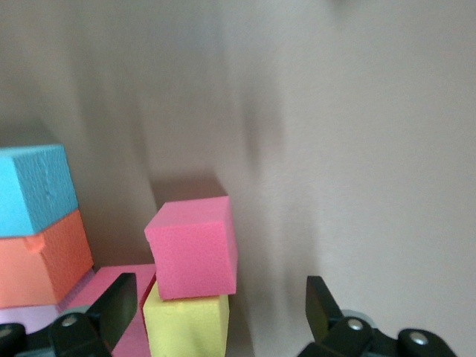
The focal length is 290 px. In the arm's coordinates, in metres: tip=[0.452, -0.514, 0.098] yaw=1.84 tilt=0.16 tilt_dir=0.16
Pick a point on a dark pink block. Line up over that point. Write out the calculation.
Dark pink block: pixel (190, 233)
Spot straight below the gripper: (226, 254)
Offset right in the picture ≈ -0.025 m
Offset up in the picture ≈ 0.015 m
Picture right, in the arm's axes = (cos(yaw), sin(yaw)) = (cos(1.84), sin(1.84)) = (-0.266, 0.964)
Picture up, in the arm's axes = (-sin(yaw), cos(yaw)) = (-0.964, -0.266)
Move = offset right · picture right + offset up · picture up = -0.025 · (-0.266, 0.964) + 0.015 · (-0.964, -0.266) = (-0.008, -0.028) m
New position = tip + move = (0.452, -0.514) + (-0.008, -0.028) = (0.444, -0.542) m
Distance to move = √((-0.008)² + (-0.028)²) = 0.029 m
Lined up before the move (within 0.02 m)? 0.029 ≥ 0.02, so no
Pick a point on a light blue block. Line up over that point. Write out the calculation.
Light blue block: pixel (37, 190)
Spot straight below the gripper: (226, 254)
Offset right in the picture ≈ -0.143 m
Offset up in the picture ≈ 0.043 m
Picture right, in the arm's axes = (cos(yaw), sin(yaw)) = (cos(1.84), sin(1.84)) = (-0.266, 0.964)
Picture up, in the arm's axes = (-sin(yaw), cos(yaw)) = (-0.964, -0.266)
Move = offset right · picture right + offset up · picture up = -0.143 · (-0.266, 0.964) + 0.043 · (-0.964, -0.266) = (-0.003, -0.149) m
New position = tip + move = (0.452, -0.514) + (-0.003, -0.149) = (0.449, -0.663) m
Distance to move = √((-0.003)² + (-0.149)²) = 0.149 m
Lined up before the move (within 0.02 m)? 0.149 ≥ 0.02, so no
